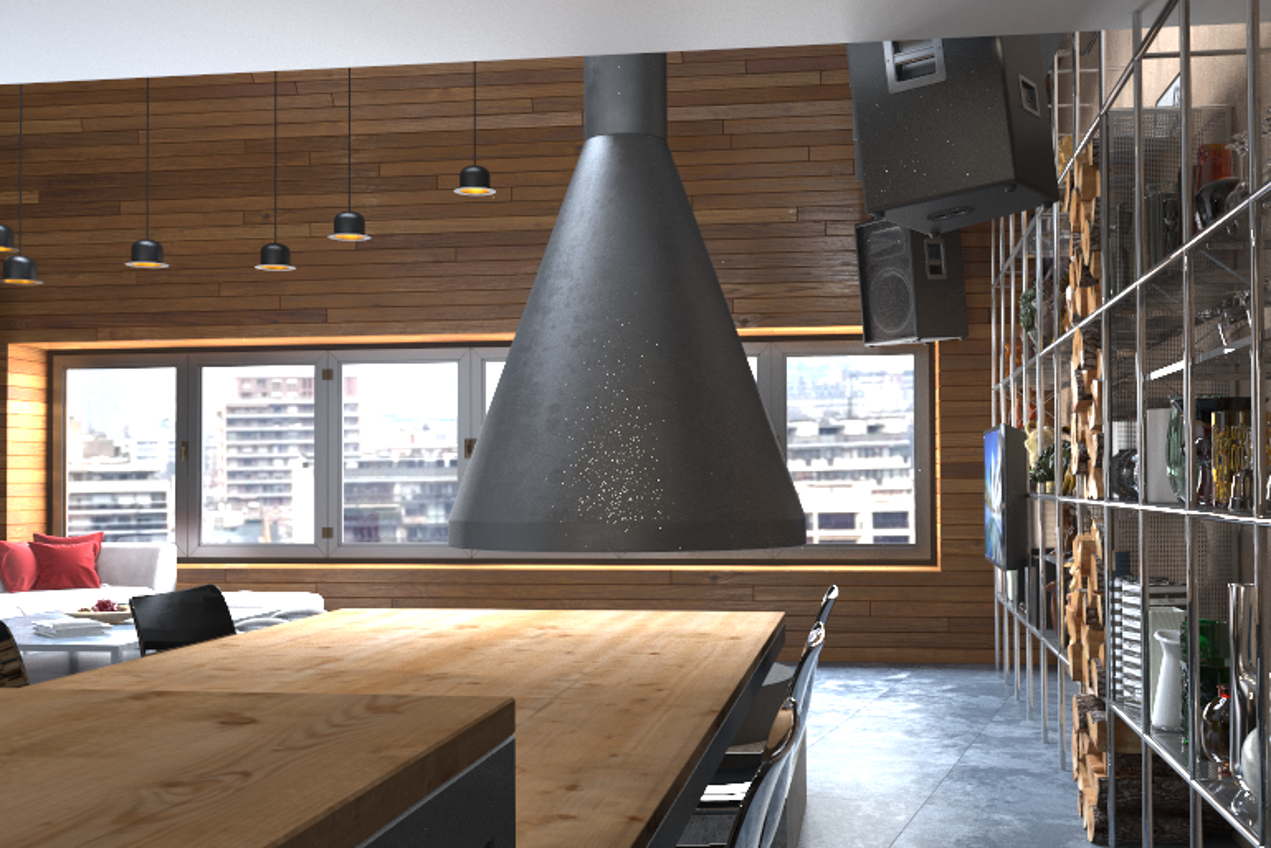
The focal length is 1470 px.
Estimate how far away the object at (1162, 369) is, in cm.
434.2
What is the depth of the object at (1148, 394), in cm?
430.7
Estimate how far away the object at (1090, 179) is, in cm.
442.6
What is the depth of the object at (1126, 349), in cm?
444.3
